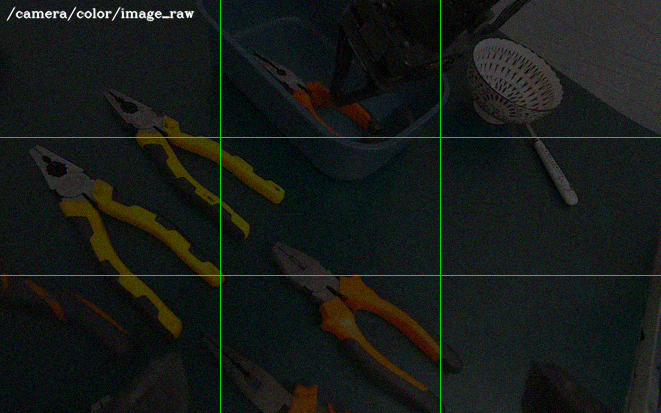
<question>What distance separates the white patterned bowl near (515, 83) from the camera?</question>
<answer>43.1 cm</answer>
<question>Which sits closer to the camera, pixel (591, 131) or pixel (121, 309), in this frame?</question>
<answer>pixel (121, 309)</answer>
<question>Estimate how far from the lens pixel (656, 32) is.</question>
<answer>45.0 cm</answer>
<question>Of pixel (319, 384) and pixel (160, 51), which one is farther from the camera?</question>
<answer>pixel (160, 51)</answer>
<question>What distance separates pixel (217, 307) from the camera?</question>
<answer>26.7 cm</answer>
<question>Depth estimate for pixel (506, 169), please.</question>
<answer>39.1 cm</answer>
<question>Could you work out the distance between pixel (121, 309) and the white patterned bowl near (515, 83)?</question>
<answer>46.2 cm</answer>
